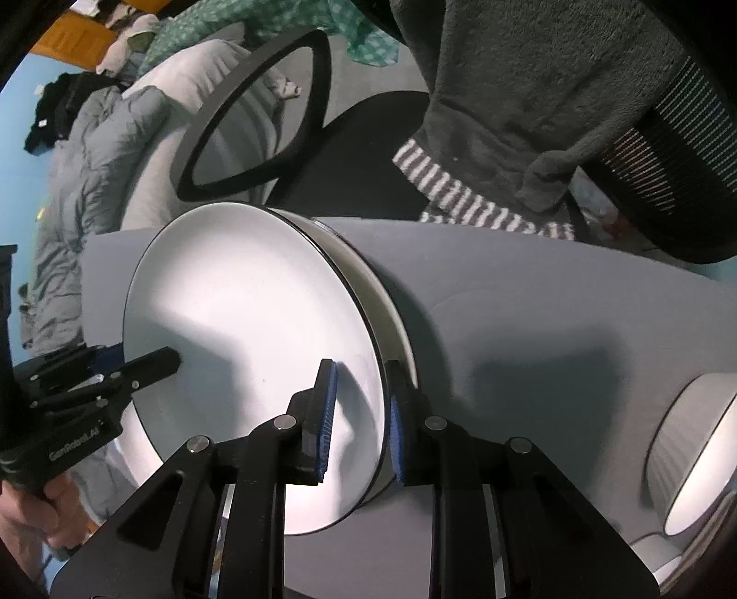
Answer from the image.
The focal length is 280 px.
the spot at (307, 325) depth (from camera): 13.2 cm
the spot at (468, 166)-the spot at (176, 226) closer to camera: the spot at (176, 226)
the spot at (158, 122) depth from viewpoint: 48.2 cm
the spot at (585, 329) camera distance: 10.7 cm
camera range to the spot at (261, 374): 14.8 cm
spatial distance the spot at (585, 329) to the spot at (158, 122): 86.0 cm
the spot at (420, 60) z-depth: 23.4 cm
